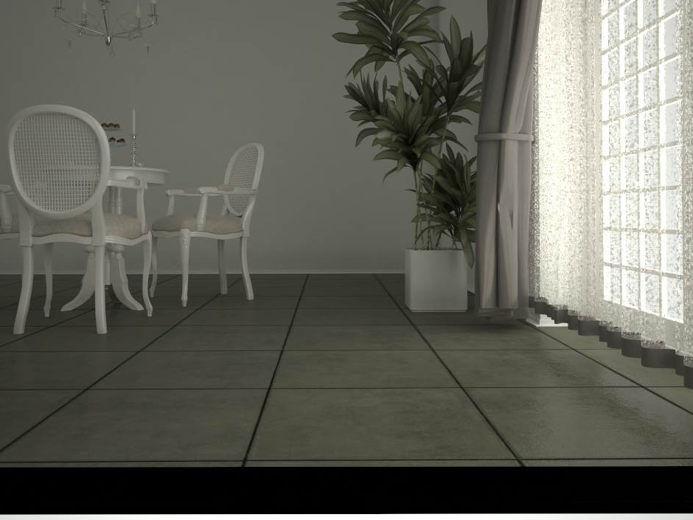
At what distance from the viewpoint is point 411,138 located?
11.6 feet

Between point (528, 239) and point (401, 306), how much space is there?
103cm

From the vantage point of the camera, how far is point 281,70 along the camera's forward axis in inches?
242

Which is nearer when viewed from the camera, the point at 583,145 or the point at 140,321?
the point at 583,145

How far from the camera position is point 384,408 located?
1.91 metres

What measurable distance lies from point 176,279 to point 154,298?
134 cm

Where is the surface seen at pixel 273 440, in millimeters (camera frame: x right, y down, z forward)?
(-179, 441, 1639)

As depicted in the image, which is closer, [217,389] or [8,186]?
[217,389]

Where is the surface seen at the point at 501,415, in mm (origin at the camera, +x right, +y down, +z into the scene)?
(428, 427, 1847)

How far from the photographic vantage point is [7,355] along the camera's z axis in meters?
2.61

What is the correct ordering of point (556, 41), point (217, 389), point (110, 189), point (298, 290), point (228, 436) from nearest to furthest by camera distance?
1. point (228, 436)
2. point (217, 389)
3. point (556, 41)
4. point (110, 189)
5. point (298, 290)

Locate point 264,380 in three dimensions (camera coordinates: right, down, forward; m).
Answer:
(-0.28, 0.40, 2.23)

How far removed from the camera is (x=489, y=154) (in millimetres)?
3085

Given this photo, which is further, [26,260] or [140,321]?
[140,321]

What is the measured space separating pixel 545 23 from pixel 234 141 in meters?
3.84

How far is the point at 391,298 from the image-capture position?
4.40m

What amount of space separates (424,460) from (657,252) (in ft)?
3.25

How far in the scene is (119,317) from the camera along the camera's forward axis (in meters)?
3.57

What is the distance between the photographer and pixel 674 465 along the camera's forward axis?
150cm

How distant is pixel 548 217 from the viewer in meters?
2.93

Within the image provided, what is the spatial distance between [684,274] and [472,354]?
3.37 feet

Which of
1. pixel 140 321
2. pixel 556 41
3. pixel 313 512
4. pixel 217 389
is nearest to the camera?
pixel 313 512

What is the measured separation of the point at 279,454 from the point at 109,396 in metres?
0.75
